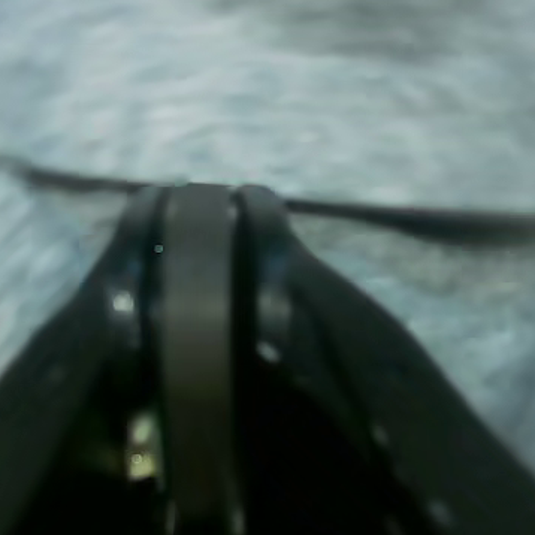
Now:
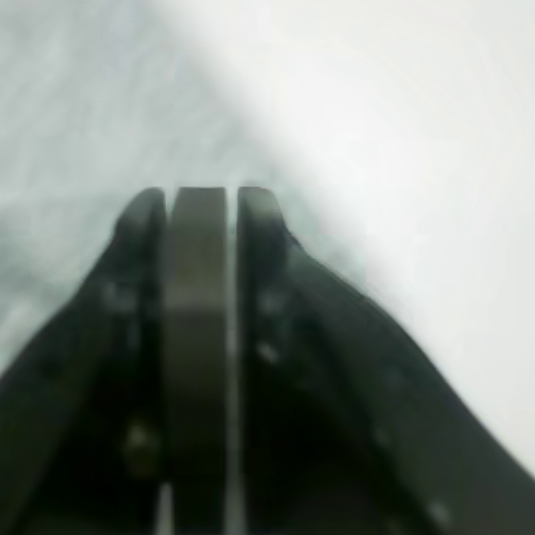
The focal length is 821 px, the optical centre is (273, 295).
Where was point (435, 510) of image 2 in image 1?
on the gripper
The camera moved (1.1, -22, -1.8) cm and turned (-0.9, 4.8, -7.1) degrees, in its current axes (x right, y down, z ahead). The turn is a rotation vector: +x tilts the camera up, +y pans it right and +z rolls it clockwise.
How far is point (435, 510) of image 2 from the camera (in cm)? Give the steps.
Match in image 1: it moves with the camera, so can't triangulate
Depth: about 6.5 cm
